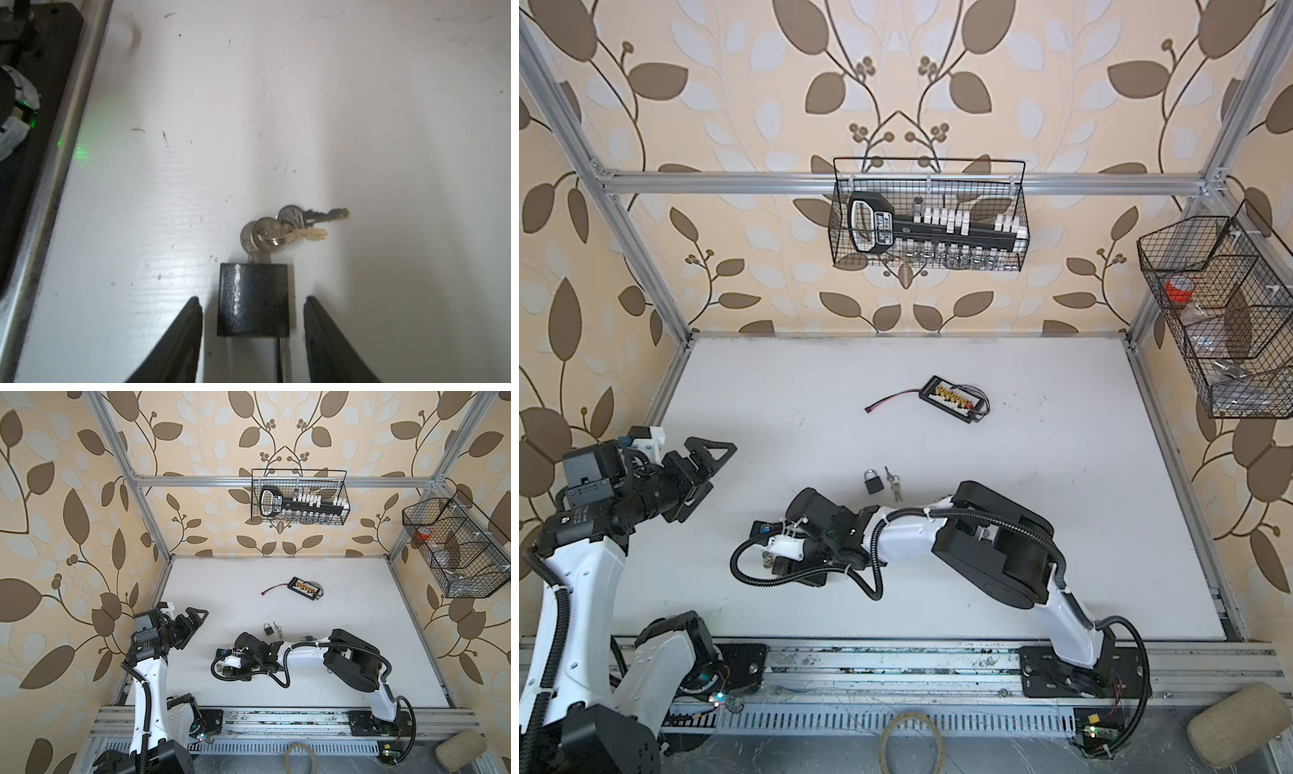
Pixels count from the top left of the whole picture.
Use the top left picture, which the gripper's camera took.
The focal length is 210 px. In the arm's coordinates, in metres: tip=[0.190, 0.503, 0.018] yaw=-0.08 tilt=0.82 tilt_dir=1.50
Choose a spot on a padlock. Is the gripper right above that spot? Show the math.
Padlock: at (254, 291)
Spot straight below the gripper: (250, 308)
Offset right in the picture ≈ 0.002 m
Offset up in the picture ≈ 0.006 m
Picture right, in the arm's axes = (cos(yaw), sin(yaw)) = (cos(-0.08), sin(-0.08)) = (0.997, -0.080)
Picture up, in the arm's axes = (-sin(yaw), cos(yaw)) = (0.080, 0.997)
Move = offset right × picture right + offset up × picture up = 0.002 × (0.997, -0.080) + 0.006 × (0.080, 0.997) = (0.002, 0.006) m
New position = tip + move = (0.190, 0.503) + (0.002, 0.006) = (0.192, 0.509) m
Length of the move = √(0.002² + 0.006²) = 0.006 m
Lined up (within 0.02 m)? 0.006 < 0.02, so yes
